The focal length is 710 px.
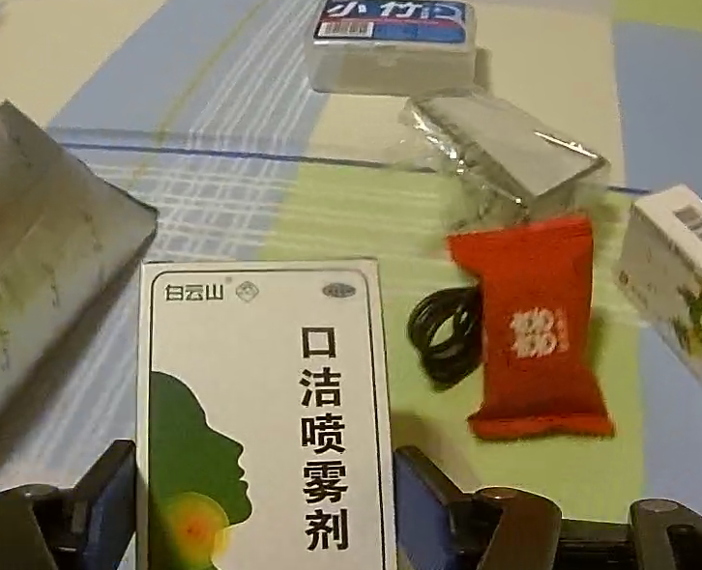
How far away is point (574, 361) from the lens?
0.216 metres

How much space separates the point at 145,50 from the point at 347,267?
0.313 m

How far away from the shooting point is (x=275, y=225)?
0.296 metres

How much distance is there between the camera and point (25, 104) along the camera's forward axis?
1.240ft

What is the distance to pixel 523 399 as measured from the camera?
0.218m

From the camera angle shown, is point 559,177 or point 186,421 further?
point 559,177

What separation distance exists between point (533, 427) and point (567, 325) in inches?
1.31

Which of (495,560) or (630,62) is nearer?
(495,560)

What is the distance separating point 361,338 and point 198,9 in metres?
0.368

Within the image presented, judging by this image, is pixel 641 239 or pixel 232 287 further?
pixel 641 239

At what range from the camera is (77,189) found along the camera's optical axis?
0.833ft

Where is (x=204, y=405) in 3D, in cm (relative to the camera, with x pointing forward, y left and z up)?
(13.5, 2.8, -2.3)

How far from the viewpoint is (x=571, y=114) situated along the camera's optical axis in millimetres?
342

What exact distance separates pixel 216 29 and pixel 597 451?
13.10 inches

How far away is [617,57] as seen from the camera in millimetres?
381

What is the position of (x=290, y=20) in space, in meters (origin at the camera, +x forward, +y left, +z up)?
(0.424, 0.035, 0.163)

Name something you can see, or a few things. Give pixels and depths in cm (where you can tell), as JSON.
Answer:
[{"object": "blue label", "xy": [412, 21], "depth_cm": 34.9}, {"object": "red candy packet", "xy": [534, 339], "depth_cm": 21.5}, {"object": "clear wrapped packet", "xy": [510, 156]}, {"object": "coiled black cable", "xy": [447, 334]}]

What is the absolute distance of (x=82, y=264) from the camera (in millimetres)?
252
